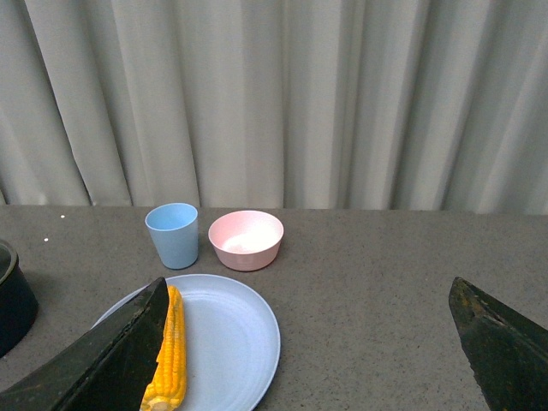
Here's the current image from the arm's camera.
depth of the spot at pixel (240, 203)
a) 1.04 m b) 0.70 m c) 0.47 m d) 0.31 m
b
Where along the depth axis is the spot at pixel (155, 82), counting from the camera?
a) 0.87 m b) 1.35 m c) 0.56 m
c
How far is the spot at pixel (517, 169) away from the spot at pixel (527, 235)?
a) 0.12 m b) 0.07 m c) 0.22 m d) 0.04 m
a
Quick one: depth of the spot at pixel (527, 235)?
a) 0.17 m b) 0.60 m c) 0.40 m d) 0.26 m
b
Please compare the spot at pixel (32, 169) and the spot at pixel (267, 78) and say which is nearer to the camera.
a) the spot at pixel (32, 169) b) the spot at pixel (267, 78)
b
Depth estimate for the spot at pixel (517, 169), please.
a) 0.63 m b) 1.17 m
a
